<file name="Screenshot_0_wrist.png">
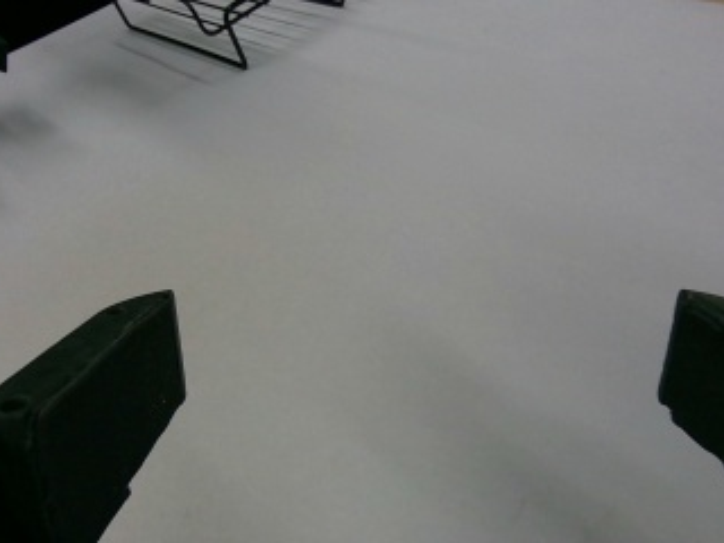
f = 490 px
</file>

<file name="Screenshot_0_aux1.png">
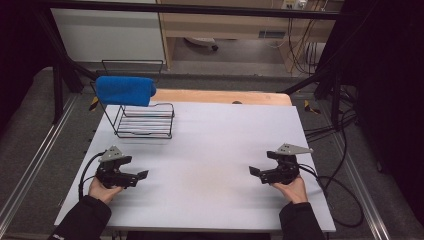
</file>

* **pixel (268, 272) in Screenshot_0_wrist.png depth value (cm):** 22.6
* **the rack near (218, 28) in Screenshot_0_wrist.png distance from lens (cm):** 43.2
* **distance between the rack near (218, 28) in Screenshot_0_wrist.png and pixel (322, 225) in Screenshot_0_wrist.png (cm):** 29.1
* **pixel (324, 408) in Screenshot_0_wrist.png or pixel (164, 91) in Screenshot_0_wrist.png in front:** pixel (324, 408) in Screenshot_0_wrist.png
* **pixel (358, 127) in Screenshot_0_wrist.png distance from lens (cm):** 28.7
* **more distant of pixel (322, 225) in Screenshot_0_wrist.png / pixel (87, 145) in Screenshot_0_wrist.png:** pixel (87, 145) in Screenshot_0_wrist.png
